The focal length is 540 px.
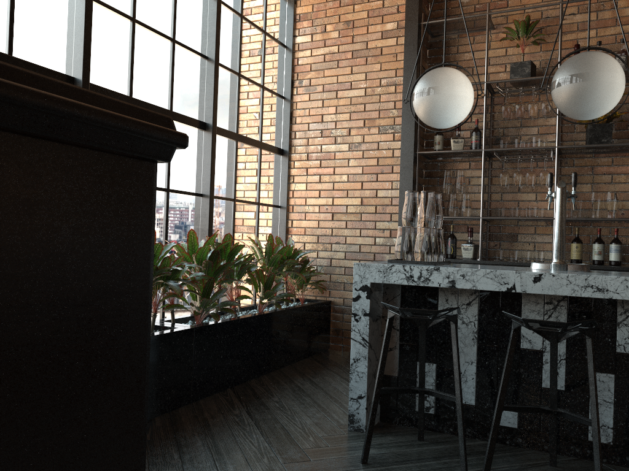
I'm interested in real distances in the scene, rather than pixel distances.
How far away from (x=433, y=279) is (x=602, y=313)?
80 centimetres

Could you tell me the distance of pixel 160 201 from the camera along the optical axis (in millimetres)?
3826

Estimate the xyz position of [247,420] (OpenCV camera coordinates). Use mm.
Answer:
(-373, 1026, 3018)

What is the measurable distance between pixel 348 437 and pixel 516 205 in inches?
112

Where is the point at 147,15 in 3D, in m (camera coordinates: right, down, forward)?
(-1.13, -1.48, 3.67)

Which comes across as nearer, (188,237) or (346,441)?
(346,441)

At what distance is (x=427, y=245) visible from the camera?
9.96 feet

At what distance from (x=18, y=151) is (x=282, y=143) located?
490cm

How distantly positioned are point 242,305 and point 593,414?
10.3 feet

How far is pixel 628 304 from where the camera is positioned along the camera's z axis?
2541 millimetres

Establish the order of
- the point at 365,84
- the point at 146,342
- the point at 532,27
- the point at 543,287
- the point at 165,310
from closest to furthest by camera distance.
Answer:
the point at 146,342
the point at 543,287
the point at 165,310
the point at 532,27
the point at 365,84

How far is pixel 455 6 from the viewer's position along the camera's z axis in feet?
16.6

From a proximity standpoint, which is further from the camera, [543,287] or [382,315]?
[382,315]

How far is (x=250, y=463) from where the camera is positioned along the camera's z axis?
2.44 meters

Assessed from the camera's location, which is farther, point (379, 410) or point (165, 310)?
point (165, 310)

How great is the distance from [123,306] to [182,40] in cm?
376

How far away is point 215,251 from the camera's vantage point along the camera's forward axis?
360cm

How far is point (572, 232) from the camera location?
4601 mm

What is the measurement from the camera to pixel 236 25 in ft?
15.1

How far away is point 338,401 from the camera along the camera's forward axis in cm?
344

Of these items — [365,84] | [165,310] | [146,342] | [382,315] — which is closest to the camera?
[146,342]

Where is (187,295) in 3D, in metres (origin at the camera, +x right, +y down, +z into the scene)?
(-0.96, 0.46, 4.12)

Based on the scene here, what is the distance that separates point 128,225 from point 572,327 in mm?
2018
